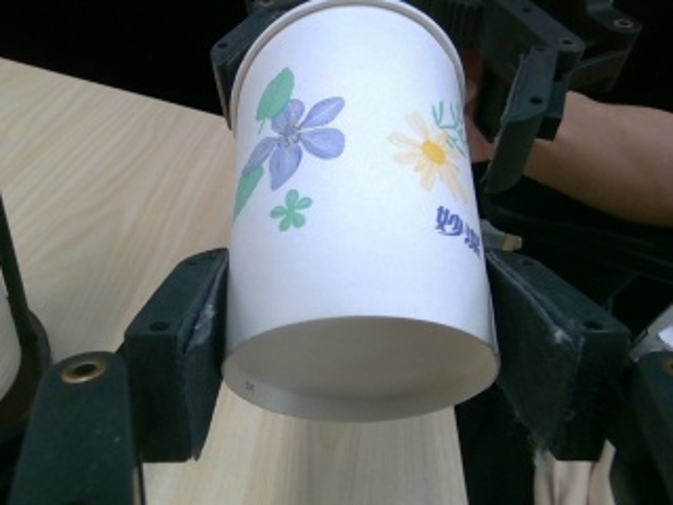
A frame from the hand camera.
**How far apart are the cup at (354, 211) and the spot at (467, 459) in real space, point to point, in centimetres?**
~27.5cm

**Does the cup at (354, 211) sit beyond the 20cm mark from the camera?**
no

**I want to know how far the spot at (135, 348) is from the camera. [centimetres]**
~6.4cm

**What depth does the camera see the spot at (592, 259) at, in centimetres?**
~42.5cm

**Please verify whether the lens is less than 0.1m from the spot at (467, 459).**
no

